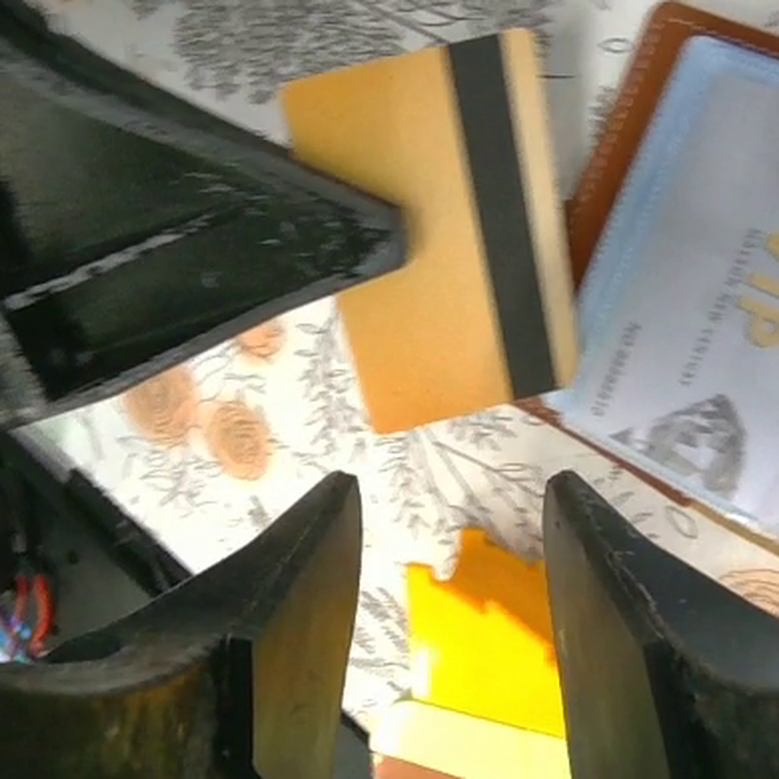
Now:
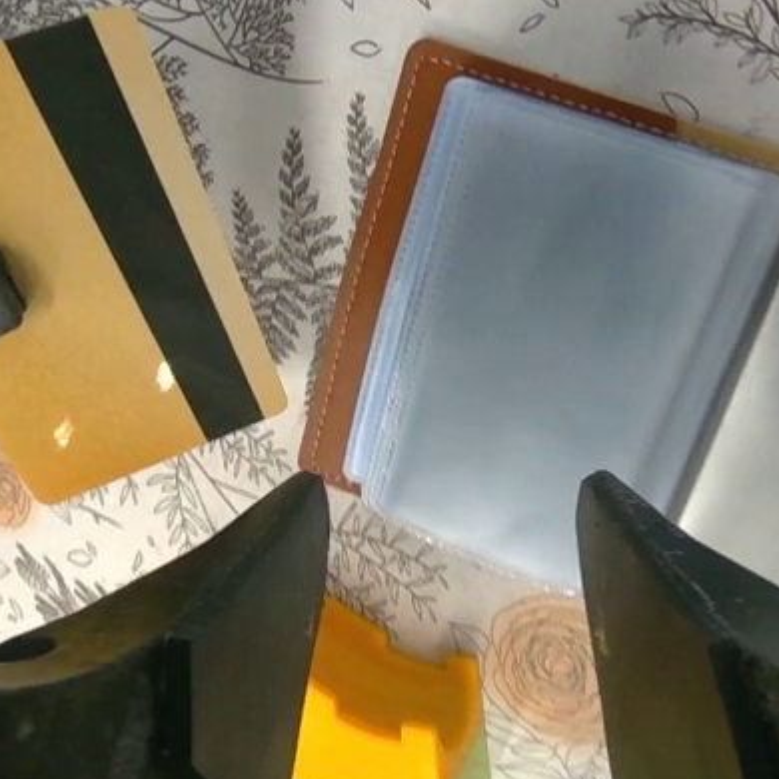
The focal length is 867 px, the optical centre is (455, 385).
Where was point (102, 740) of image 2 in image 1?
on the gripper
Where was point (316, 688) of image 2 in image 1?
[531, 632]
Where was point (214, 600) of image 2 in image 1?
on the gripper
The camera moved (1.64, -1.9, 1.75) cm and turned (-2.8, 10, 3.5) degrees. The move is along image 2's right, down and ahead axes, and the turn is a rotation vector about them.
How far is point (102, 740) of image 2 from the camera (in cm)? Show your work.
In image 1: it moves with the camera, so can't triangulate
Depth ≈ 5.7 cm
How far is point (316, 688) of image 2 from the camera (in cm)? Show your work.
In image 1: (531, 632)
Lens distortion: small
With the camera's turn undone = (531, 632) rotated by (2.8, -10, -3.5) degrees = (393, 586)
Disparity in y = 586 - 688 = -102 px
Pixels from centre = 586 - 385 = 201 px
Depth = (focal length · move down - pixels from centre · move ahead) / disparity = (867 · (-1.9) - 201 · 1.75) / (-102) = (-1647.3 - 351.75) / (-102) = -1999.05 / (-102) = 19.6 cm
